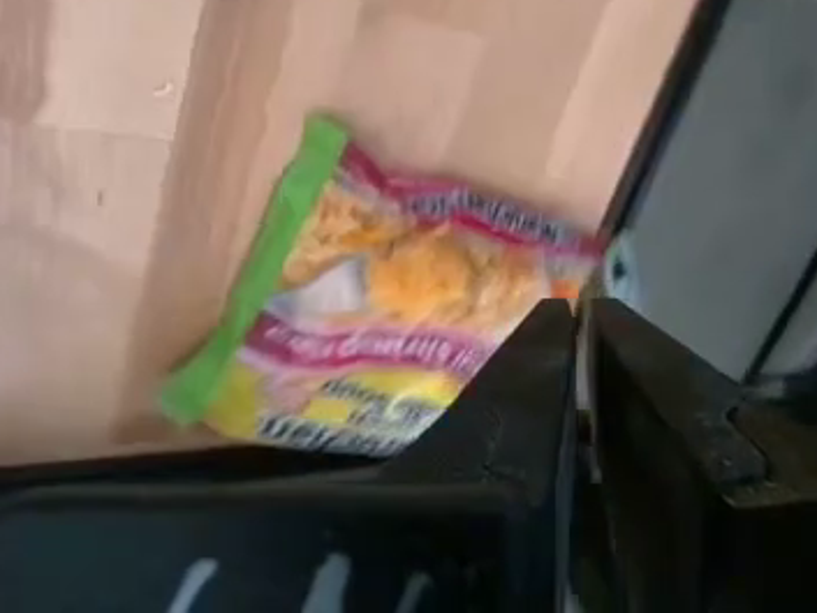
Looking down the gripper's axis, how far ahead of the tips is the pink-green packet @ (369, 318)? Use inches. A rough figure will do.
5

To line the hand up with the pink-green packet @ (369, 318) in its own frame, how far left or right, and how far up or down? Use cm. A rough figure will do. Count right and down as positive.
(-6, 7)

